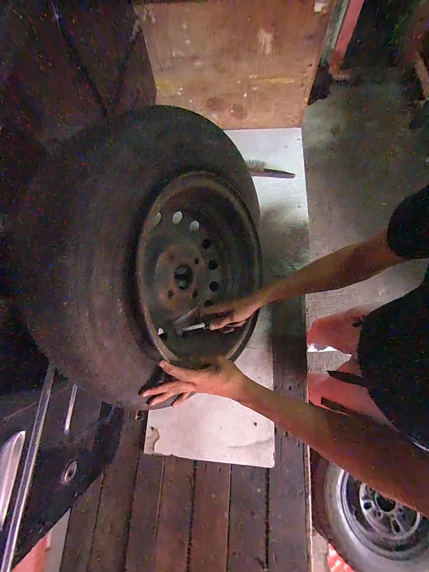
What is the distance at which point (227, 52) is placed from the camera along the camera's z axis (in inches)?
23.25

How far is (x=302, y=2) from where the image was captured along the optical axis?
0.481 meters

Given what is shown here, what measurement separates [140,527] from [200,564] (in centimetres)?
17.5

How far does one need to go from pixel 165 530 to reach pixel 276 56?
54.63 inches

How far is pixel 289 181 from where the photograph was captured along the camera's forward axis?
80.4 centimetres

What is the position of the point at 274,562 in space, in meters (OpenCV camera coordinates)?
(0.148, 0.688, 0.538)

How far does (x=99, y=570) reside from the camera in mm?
550

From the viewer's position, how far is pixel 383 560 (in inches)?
29.83

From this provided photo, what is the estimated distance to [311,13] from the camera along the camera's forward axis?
53.9 cm

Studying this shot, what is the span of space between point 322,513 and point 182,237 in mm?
1139

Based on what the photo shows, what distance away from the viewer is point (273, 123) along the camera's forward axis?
833 mm

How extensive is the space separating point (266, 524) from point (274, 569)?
7.8 cm

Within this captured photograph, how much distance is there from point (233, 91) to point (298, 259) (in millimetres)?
614

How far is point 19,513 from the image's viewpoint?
31.5 cm

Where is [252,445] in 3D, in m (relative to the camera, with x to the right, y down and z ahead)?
(0.103, 0.437, 0.592)

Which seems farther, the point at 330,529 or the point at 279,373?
the point at 330,529

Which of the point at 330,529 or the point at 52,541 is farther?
the point at 330,529

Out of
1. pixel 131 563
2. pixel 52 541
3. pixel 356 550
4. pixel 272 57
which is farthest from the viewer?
pixel 356 550

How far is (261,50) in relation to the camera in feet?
2.063

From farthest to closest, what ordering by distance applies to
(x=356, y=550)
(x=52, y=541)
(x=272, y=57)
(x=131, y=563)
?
(x=356, y=550) → (x=272, y=57) → (x=131, y=563) → (x=52, y=541)

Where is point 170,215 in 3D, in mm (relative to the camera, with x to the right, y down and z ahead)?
(-101, -159, 494)

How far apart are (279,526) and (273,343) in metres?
0.468
